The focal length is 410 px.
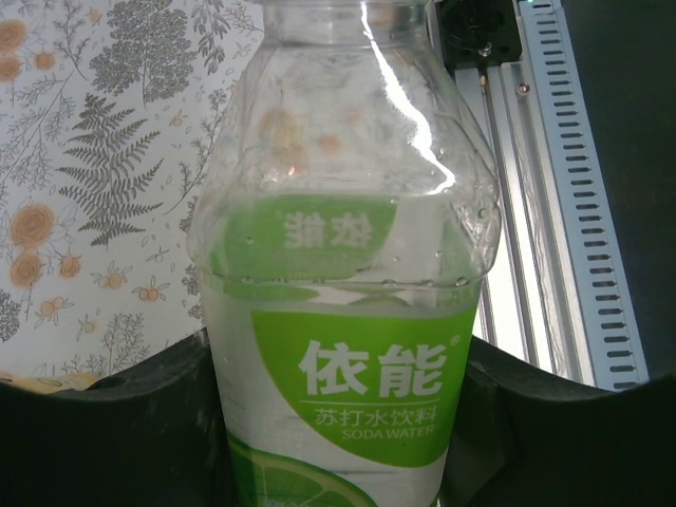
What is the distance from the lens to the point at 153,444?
0.209ft

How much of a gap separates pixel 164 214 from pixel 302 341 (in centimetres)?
32.6

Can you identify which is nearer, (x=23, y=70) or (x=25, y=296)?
(x=25, y=296)

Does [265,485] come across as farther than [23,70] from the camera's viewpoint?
No

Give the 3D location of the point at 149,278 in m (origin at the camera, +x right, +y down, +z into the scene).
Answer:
(-0.157, 0.020, 0.350)

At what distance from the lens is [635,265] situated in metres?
0.333

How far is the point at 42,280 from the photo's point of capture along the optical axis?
0.355m

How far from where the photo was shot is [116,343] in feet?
1.108

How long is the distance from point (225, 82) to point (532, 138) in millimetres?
289

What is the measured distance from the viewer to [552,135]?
1.195 ft

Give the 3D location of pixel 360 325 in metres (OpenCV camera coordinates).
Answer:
(0.005, 0.013, 0.075)

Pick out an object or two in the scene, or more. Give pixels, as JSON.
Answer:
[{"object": "clear bottle", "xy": [338, 317]}]

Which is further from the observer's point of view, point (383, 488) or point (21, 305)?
point (21, 305)

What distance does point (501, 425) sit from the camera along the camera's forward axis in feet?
0.220

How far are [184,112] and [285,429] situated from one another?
37.4cm

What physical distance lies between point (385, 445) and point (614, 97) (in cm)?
41.8

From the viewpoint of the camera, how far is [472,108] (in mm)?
375

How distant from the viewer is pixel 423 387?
8.0 centimetres
